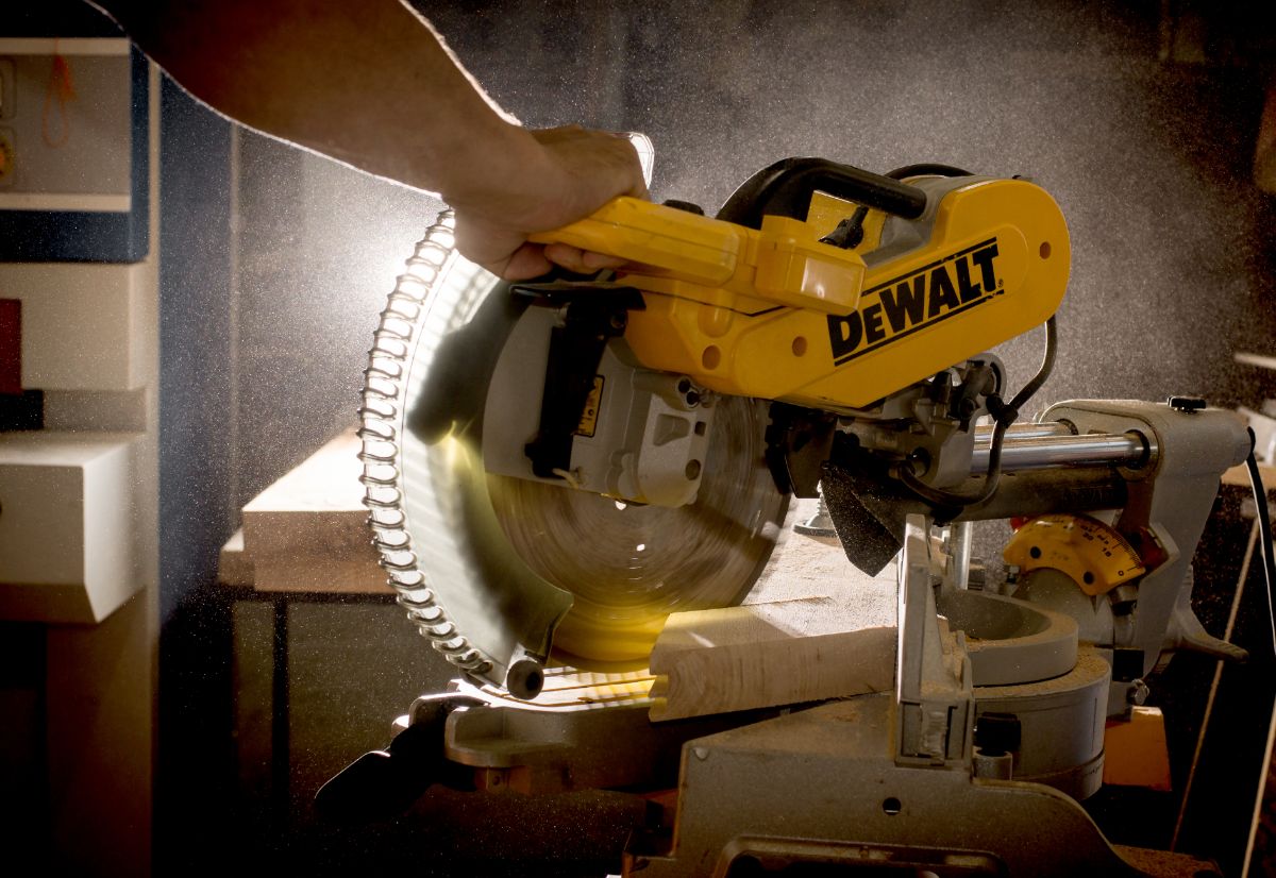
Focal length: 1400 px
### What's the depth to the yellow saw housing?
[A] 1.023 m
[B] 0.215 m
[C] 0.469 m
A

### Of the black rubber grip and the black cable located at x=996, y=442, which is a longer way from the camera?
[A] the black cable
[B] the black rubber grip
A

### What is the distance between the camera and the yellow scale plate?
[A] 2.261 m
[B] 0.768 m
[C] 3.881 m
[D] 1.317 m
D

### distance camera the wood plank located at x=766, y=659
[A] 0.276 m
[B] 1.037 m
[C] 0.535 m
B

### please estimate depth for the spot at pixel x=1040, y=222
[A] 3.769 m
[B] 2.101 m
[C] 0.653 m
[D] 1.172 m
D

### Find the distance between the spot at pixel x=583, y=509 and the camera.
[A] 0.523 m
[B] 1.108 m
B

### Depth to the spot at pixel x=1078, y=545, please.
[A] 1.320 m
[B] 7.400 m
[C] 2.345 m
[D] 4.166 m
A

